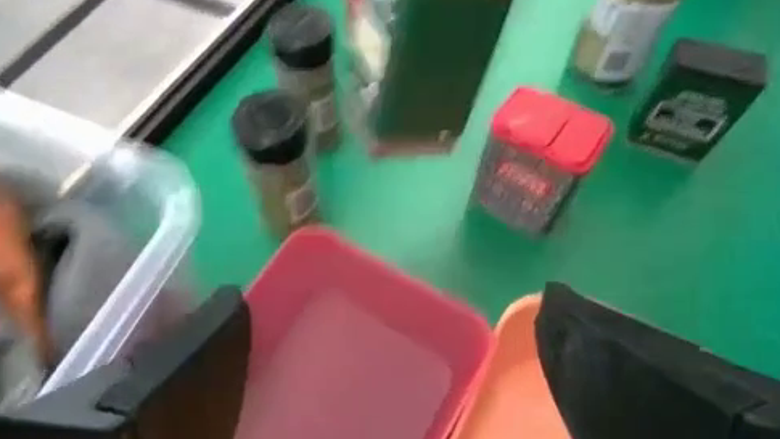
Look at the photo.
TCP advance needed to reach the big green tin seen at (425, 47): 4 in
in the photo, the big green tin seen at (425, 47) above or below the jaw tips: Above
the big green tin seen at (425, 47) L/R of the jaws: Right
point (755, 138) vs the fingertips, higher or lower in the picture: Higher
